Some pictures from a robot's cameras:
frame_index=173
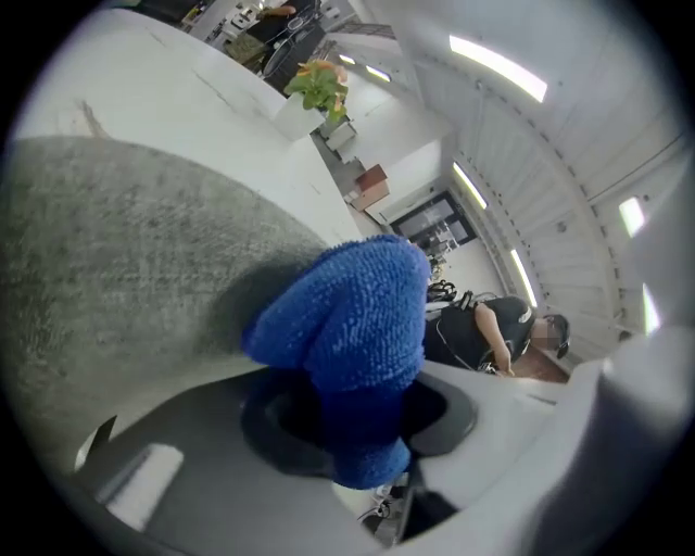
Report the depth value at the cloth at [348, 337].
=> 2.7 in
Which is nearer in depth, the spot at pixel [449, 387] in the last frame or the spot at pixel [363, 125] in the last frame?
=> the spot at pixel [449, 387] in the last frame
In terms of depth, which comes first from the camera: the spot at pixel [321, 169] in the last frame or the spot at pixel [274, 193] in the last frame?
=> the spot at pixel [274, 193] in the last frame
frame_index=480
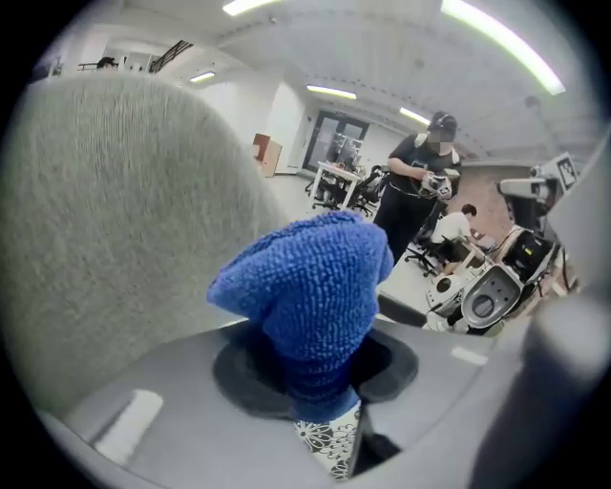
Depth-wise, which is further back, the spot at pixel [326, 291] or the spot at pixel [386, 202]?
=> the spot at pixel [386, 202]
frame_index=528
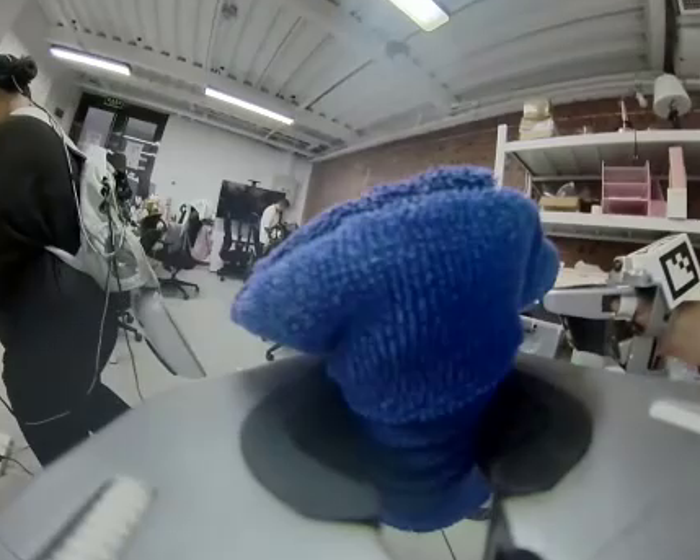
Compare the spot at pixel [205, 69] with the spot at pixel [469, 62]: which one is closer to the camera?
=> the spot at pixel [469, 62]
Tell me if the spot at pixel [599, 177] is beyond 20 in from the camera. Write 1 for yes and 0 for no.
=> 1
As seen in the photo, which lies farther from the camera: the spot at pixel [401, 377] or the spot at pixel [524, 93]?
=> the spot at pixel [524, 93]
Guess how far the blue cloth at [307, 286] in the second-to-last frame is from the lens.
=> 2.6 in
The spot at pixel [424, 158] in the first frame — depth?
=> 114.6 in
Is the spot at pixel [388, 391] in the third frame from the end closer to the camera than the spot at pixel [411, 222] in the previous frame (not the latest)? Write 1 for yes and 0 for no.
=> 1
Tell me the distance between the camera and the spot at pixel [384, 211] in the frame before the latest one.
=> 46.1 in
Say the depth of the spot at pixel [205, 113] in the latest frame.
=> 137.0 in
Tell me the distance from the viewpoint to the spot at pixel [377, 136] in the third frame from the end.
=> 116.7 in
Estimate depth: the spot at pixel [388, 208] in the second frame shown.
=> 44.4 in
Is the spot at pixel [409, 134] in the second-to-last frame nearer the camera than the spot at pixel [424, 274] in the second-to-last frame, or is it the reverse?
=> the spot at pixel [424, 274] in the second-to-last frame
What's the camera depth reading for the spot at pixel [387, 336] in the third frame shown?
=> 3.0 in
